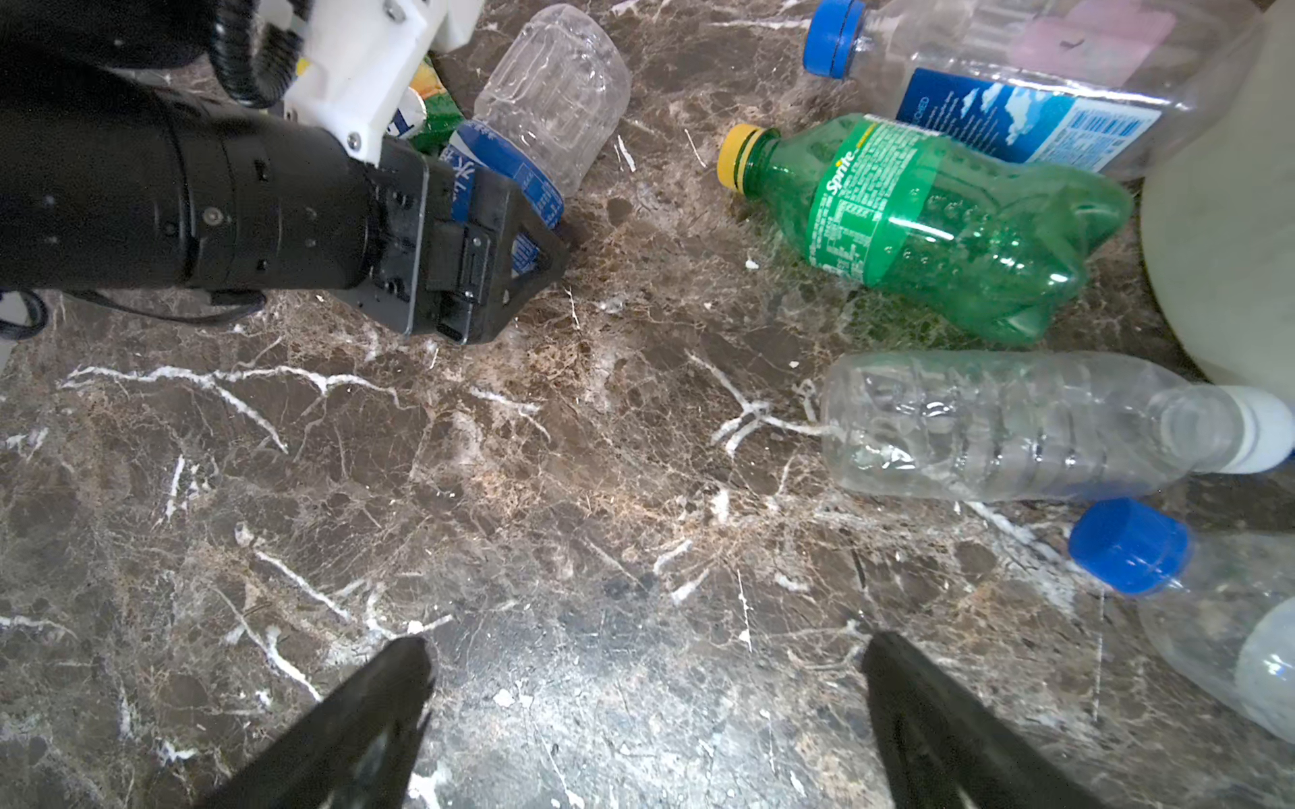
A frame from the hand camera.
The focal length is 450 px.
What's the camera's distance to the green Sprite bottle at (x=932, y=224)?
A. 3.6 cm B. 8.0 cm C. 17.4 cm

C

how big is the green Sprite bottle at (x=932, y=224) lengthwise
A. 7.2 cm B. 10.6 cm C. 15.7 cm D. 23.3 cm

C

Checking: how far is the bigger blue-labelled bottle at (x=1037, y=85) from my camera right now?
A. 9.4 cm B. 4.7 cm C. 2.4 cm D. 18.5 cm

D

